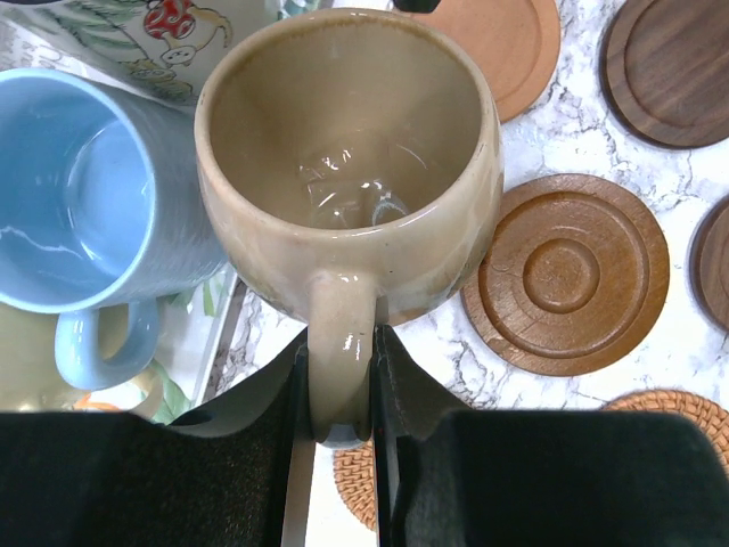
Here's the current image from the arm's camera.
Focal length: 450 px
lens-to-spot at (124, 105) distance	0.16 meters.
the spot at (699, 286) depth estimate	0.24 meters.
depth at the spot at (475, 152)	0.12 meters.
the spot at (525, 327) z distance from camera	0.24 meters.
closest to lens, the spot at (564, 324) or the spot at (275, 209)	The spot at (275, 209).
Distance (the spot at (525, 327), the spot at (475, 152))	0.15 meters.
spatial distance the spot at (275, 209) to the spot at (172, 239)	0.05 meters.
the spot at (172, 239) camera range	0.18 meters.
